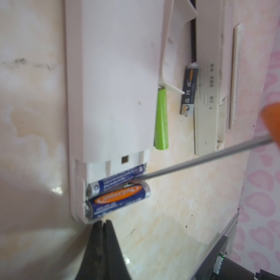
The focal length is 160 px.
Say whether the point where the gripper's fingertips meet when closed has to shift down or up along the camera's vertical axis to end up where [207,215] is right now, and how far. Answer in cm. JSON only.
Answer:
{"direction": "down", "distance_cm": 7.5}

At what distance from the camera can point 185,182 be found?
0.203 m

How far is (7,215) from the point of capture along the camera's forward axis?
5.2cm

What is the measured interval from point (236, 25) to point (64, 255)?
322mm

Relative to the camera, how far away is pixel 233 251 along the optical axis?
676mm

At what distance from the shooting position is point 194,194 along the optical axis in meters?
0.238

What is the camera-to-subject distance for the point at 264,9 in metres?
0.387

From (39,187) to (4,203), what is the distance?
1.4 cm

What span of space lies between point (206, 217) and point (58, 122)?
12.38 inches

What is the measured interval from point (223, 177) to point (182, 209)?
18.7cm

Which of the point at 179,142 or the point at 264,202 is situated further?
the point at 264,202

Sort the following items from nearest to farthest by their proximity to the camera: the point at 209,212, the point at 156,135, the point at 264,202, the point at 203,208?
the point at 156,135, the point at 203,208, the point at 209,212, the point at 264,202

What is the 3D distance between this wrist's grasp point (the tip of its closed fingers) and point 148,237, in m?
0.077

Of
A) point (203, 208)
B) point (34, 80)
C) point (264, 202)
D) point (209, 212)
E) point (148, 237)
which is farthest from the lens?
point (264, 202)

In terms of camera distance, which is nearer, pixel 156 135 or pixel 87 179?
pixel 87 179

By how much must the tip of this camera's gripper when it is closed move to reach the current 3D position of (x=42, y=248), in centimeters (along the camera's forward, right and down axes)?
(-2.4, -2.3, -0.1)

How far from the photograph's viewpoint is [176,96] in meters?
0.151

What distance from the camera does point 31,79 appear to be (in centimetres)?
5.2

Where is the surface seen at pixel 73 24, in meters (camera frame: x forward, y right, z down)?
(0.057, -0.026, -0.042)

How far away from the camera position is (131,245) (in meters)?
0.132

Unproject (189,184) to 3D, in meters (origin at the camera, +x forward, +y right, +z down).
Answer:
(0.216, 0.058, 0.052)

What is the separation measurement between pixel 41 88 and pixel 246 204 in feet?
2.488

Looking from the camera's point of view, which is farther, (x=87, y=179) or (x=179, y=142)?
(x=179, y=142)

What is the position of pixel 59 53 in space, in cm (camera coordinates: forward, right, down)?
(5.9, -3.3, -3.4)

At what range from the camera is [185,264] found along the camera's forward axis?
10.32 inches

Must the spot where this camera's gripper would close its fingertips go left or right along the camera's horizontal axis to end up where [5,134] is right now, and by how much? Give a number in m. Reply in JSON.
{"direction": "left", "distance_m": 0.025}

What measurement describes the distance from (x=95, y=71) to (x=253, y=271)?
833mm
